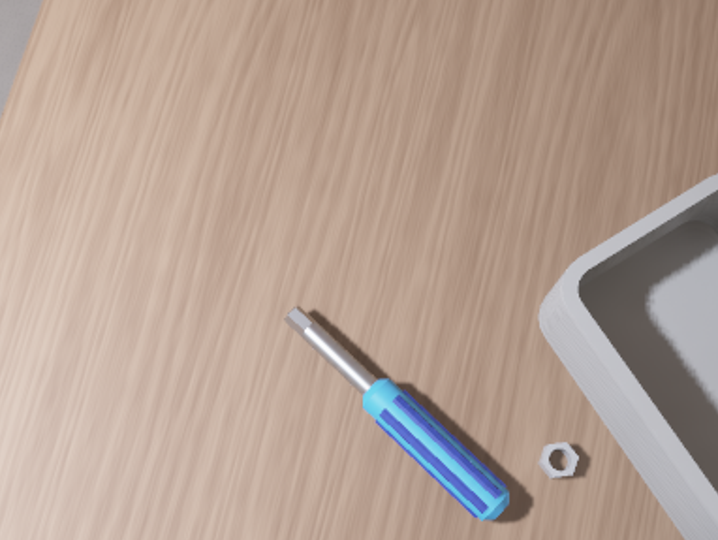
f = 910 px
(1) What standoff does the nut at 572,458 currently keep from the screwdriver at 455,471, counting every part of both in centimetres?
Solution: 1.7
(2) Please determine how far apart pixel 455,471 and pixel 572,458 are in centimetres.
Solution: 4.8
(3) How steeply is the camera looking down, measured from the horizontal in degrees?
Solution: 72
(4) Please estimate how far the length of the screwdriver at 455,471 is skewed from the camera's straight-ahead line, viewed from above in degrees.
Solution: 49
